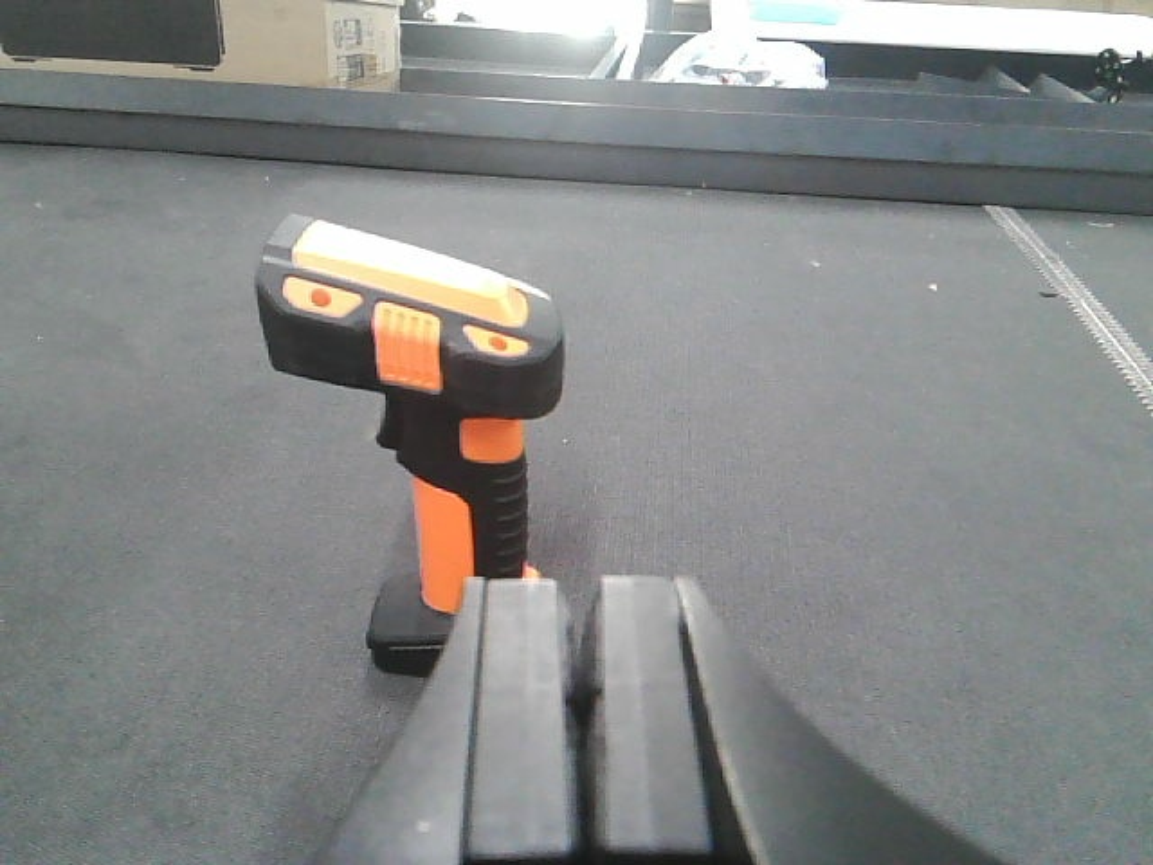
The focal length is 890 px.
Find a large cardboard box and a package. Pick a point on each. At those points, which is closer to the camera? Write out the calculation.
Large cardboard box: at (301, 44), depth ≈ 92.3 cm
Package: at (734, 58), depth ≈ 155.8 cm
Compare the depths: 92.3 < 155.8
Closer: large cardboard box
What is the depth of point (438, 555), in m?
0.35
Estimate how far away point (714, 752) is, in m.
0.08
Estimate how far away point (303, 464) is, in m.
0.50
